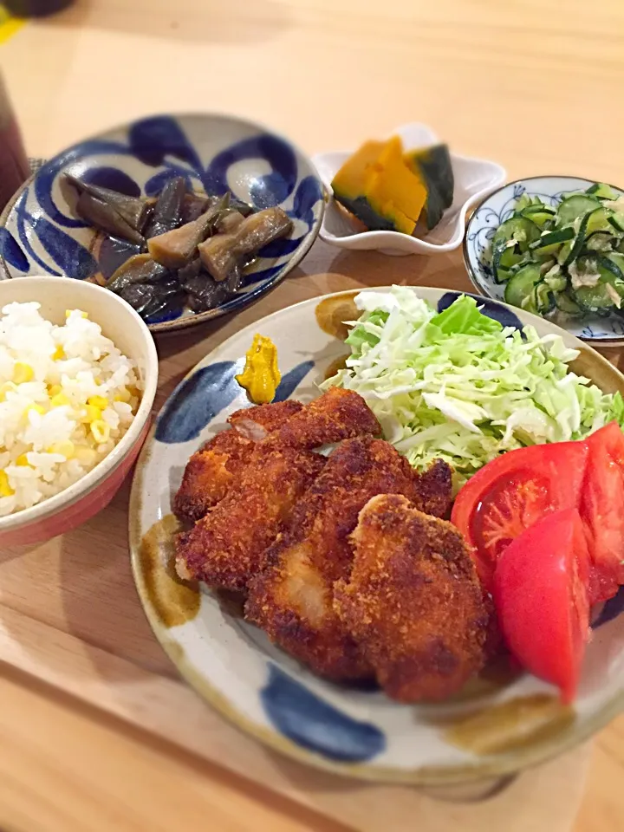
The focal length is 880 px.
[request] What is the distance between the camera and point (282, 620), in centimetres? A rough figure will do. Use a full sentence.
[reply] Measured from the camera, point (282, 620) is 32 cm away.
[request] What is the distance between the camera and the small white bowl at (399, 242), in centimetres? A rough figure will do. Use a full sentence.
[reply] Measured from the camera, the small white bowl at (399, 242) is 46 cm away.
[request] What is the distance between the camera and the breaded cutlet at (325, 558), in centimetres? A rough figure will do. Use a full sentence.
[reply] Measured from the camera, the breaded cutlet at (325, 558) is 33 cm away.
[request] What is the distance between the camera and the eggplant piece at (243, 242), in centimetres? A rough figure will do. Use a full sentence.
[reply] Measured from the camera, the eggplant piece at (243, 242) is 46 cm away.
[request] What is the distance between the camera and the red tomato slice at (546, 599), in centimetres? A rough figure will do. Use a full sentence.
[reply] Measured from the camera, the red tomato slice at (546, 599) is 31 cm away.
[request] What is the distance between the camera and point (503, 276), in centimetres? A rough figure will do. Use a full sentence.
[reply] Measured from the camera, point (503, 276) is 44 cm away.
